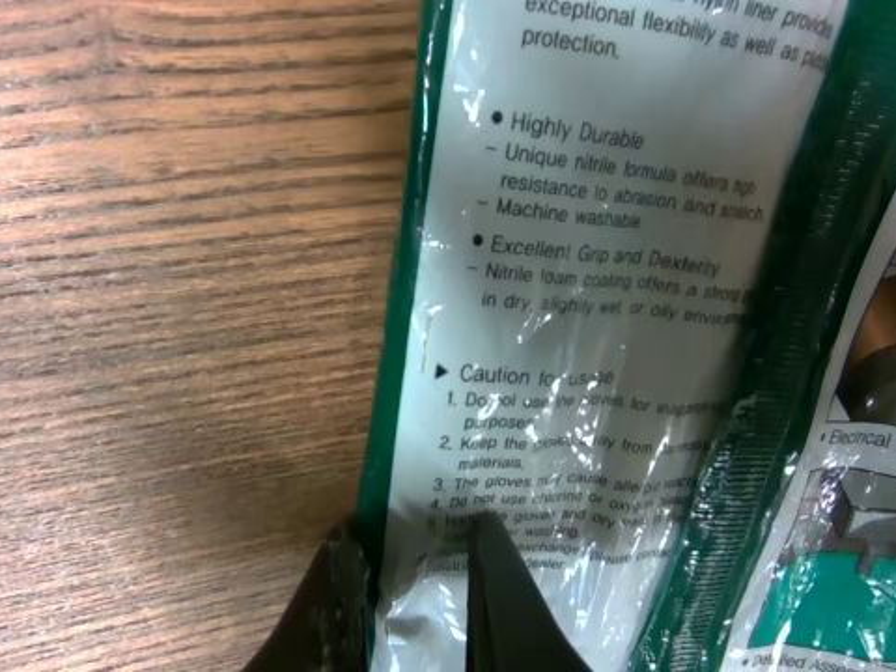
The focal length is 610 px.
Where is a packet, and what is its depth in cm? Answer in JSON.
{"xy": [611, 111], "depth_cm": 7.8}
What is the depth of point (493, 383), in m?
0.087
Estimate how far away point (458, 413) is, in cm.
8.8
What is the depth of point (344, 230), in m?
0.085
